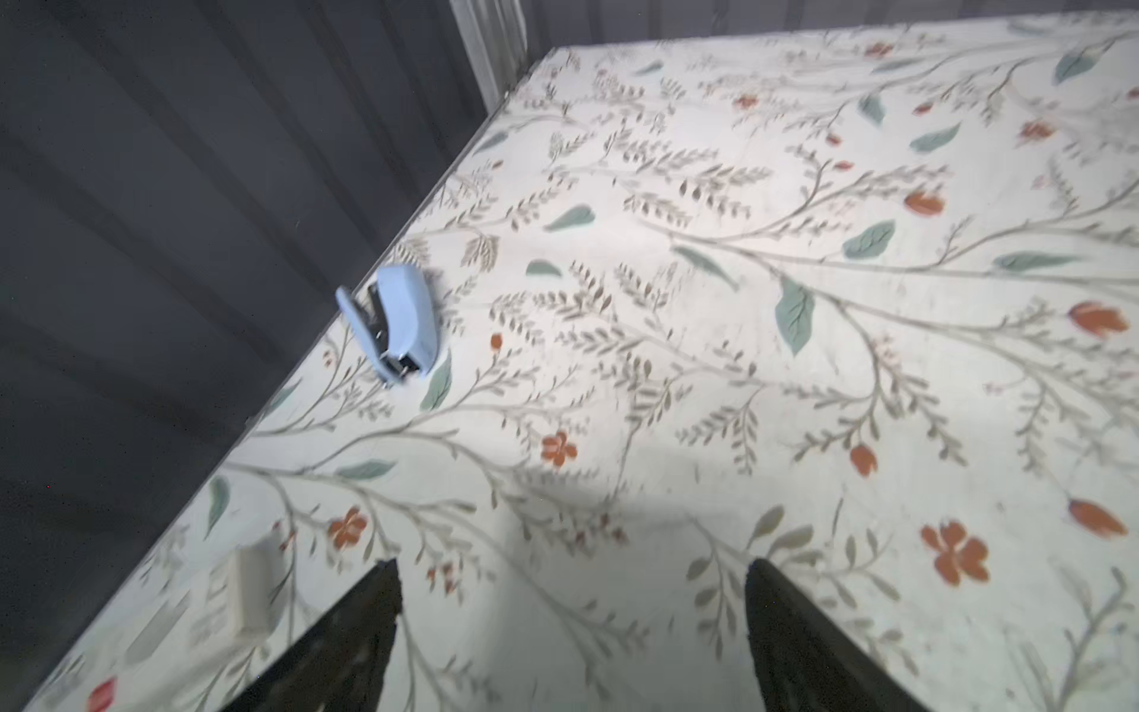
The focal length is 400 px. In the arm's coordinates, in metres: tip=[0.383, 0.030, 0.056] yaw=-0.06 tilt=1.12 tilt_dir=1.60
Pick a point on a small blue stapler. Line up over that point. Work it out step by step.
Small blue stapler: pixel (397, 324)
Going straight down, the gripper lands at: (596, 605)
Offset right in the image ≈ -0.083 m
Offset up in the image ≈ 0.105 m
Image right, in the arm's axes = (cos(yaw), sin(yaw)) = (cos(-0.06), sin(-0.06)) = (0.998, -0.060)
Image up, in the arm's axes = (-sin(yaw), cos(yaw)) = (0.060, 0.998)
Move = offset right × image right + offset up × image up = -0.083 × (0.998, -0.060) + 0.105 × (0.060, 0.998) = (-0.077, 0.110) m
New position = tip + move = (0.383, 0.030) + (-0.077, 0.110) = (0.306, 0.140) m
Distance to move = √((-0.077)² + 0.110²) = 0.134 m
Lined up to begin with (within 0.02 m)? 0.134 ≥ 0.02, so no
